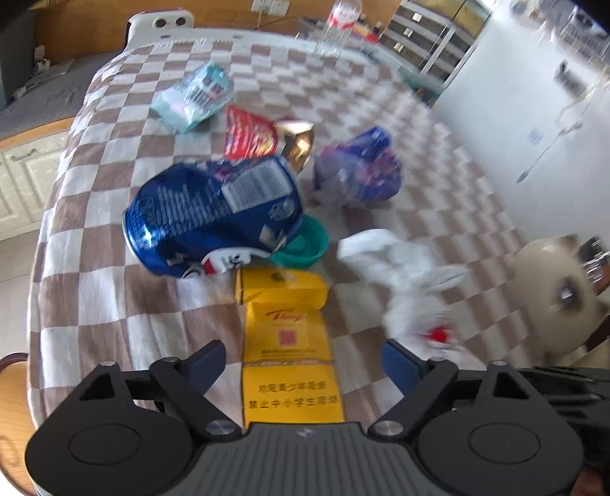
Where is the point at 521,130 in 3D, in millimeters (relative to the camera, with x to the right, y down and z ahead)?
(815, -555, 726)

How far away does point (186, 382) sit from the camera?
0.082 metres

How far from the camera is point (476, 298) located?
10.76 inches

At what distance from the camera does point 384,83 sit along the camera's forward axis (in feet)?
1.730

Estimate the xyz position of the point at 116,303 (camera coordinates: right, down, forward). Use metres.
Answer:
(-0.121, 0.016, 0.155)

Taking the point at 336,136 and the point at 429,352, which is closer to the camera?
the point at 429,352

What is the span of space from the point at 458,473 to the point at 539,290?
1.193 feet

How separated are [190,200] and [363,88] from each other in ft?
1.683

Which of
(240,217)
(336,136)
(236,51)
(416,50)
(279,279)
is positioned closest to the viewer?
(240,217)

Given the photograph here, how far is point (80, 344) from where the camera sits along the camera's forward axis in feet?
0.438

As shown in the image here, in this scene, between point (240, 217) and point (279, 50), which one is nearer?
point (240, 217)

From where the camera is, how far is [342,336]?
0.654 feet

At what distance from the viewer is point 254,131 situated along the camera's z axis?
0.714 feet

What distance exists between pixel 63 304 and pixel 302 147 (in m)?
0.216

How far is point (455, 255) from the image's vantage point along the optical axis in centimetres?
29.6

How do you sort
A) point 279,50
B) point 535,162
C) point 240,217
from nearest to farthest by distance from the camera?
point 240,217, point 279,50, point 535,162

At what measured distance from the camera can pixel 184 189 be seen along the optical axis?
14.7 cm

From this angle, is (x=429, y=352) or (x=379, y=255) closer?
(x=429, y=352)

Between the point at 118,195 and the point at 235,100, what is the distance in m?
0.213

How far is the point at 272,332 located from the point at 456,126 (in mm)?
1275

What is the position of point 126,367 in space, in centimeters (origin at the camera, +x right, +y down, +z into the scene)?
(-10.6, 5.3, 14.0)

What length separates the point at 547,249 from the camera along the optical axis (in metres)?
0.276

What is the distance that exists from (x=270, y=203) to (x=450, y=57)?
1.240 meters
